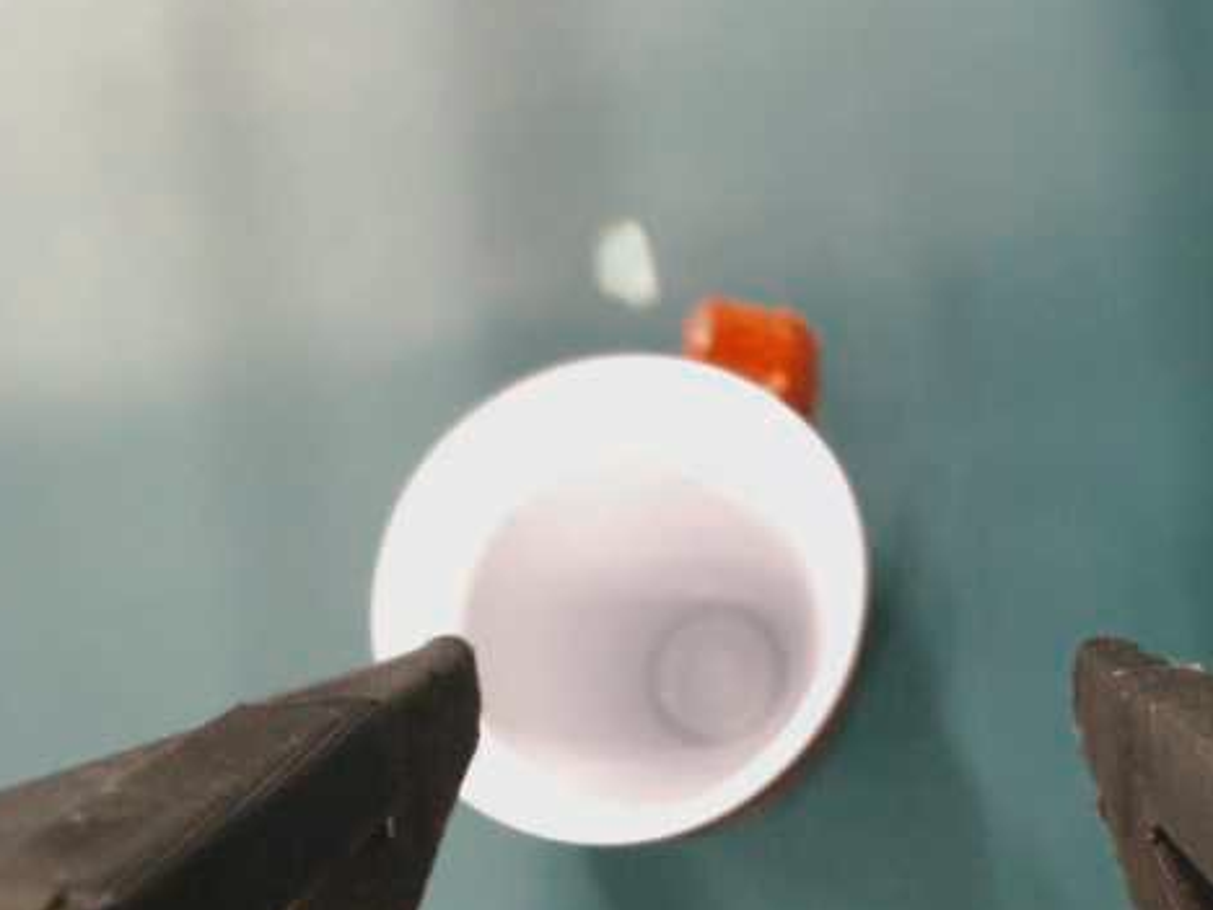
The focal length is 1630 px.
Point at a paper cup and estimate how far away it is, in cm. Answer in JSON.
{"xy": [625, 597], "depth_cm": 31.8}
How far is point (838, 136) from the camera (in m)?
0.36
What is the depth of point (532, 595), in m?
0.30
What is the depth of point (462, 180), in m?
0.35
